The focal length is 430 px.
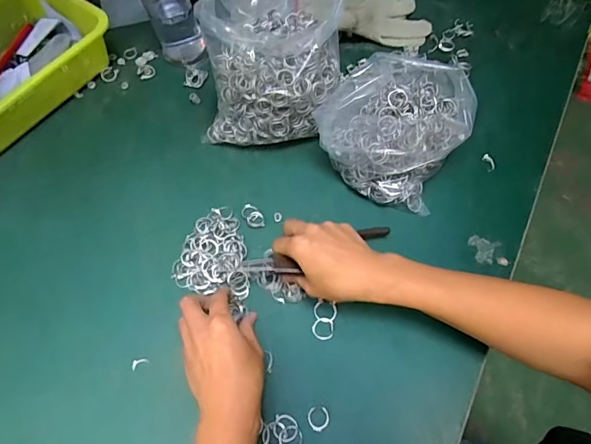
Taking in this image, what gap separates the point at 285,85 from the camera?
456 millimetres

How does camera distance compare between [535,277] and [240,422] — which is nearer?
[240,422]

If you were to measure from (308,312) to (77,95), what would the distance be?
1.486ft

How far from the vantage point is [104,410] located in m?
0.432

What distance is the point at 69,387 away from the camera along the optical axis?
17.52 inches

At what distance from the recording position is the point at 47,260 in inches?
19.99

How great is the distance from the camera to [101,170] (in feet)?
1.821

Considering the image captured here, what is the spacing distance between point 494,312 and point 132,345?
35.4cm

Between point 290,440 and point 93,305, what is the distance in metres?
0.256

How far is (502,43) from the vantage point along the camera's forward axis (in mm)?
598

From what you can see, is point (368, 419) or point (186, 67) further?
point (186, 67)

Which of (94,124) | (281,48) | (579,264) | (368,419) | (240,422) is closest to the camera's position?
(240,422)

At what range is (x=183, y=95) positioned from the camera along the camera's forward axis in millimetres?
603

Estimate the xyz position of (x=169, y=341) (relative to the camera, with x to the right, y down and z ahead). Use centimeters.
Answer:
(-12.8, 12.3, 45.1)

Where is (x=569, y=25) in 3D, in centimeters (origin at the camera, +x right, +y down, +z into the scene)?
(40.8, -29.3, 61.0)

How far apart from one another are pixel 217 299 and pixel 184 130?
0.876 feet

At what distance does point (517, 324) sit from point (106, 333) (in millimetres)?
402

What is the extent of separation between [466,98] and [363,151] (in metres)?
0.122

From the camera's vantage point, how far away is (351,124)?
47.4 centimetres

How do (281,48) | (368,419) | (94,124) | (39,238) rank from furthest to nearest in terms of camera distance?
(94,124) → (39,238) → (281,48) → (368,419)

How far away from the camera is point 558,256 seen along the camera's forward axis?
1310 millimetres

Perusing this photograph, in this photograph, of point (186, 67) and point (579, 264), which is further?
point (579, 264)

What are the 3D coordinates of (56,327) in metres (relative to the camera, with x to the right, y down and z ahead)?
(-0.251, 0.111, 0.474)
